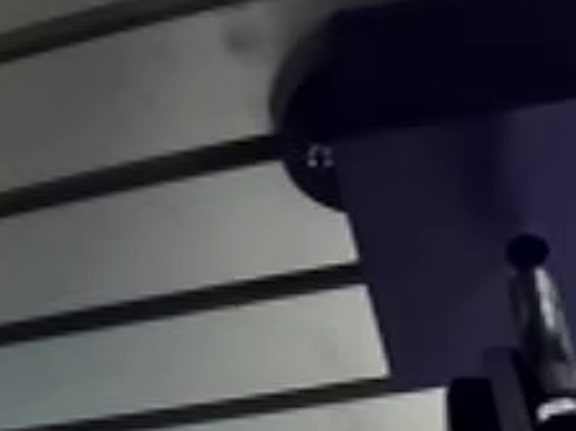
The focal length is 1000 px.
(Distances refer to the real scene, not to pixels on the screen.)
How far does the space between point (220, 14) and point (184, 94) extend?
0.027m

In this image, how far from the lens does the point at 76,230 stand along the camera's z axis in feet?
1.014

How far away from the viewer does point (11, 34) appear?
27.9cm

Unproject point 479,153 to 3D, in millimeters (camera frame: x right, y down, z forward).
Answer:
(40, -13, 205)

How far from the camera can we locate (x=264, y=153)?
294 millimetres

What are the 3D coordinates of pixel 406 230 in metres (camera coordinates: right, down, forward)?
(0.026, 0.003, 0.216)

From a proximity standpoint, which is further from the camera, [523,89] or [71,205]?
[71,205]

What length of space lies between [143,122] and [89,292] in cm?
6.8

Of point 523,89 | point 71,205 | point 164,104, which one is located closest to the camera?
point 523,89

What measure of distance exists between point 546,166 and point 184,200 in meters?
0.128

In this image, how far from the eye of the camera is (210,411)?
356 mm

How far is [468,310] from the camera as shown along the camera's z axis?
227 millimetres

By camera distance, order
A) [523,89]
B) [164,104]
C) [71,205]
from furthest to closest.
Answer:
[71,205] > [164,104] > [523,89]

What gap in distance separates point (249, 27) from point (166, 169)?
0.056 metres

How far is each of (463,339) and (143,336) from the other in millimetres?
135

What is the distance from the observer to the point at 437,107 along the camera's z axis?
0.683 feet

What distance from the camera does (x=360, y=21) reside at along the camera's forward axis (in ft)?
0.832

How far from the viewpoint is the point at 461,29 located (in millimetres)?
236

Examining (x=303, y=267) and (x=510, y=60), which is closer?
(x=510, y=60)

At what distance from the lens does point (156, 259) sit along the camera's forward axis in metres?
0.314

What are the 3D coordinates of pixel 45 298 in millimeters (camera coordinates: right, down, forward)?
(-81, 27, 325)

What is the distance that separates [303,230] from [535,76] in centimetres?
11.2
